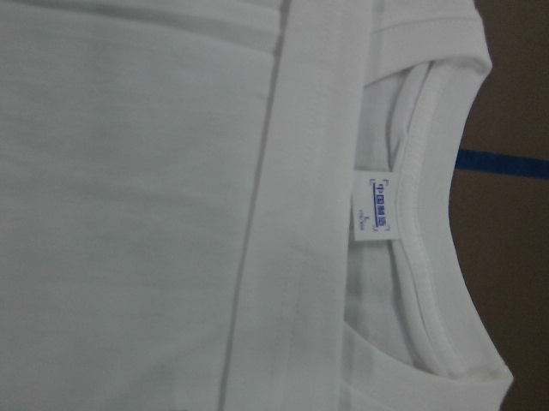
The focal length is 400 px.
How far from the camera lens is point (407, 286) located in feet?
0.570

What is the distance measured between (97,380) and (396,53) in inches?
7.24

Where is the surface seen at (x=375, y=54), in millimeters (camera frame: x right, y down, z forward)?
(45, -68, 180)

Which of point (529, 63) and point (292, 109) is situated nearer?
point (292, 109)

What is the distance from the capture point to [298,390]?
0.523 feet

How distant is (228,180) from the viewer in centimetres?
15.8

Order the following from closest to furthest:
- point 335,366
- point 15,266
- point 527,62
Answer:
point 15,266 → point 335,366 → point 527,62

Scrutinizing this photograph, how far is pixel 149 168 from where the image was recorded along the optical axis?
0.151 metres

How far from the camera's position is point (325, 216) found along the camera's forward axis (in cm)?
16.5

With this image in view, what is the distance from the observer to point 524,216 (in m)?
0.195

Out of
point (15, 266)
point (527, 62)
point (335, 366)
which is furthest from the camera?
point (527, 62)

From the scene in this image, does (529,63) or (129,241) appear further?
(529,63)

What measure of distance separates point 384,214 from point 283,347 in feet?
0.233

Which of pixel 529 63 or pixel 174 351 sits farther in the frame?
pixel 529 63

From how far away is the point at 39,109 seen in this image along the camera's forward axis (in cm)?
14.3

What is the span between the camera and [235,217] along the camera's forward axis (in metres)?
0.158

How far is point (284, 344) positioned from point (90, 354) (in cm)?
7.2

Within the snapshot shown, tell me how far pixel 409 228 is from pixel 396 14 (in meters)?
0.099

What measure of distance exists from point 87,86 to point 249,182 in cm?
7.1

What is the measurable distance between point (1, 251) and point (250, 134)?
9.9 centimetres

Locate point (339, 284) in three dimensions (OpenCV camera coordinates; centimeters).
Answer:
(2.7, 3.4, 16.5)

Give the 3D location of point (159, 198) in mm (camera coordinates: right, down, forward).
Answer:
(-44, -2, 151)

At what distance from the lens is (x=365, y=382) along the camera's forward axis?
16.7cm
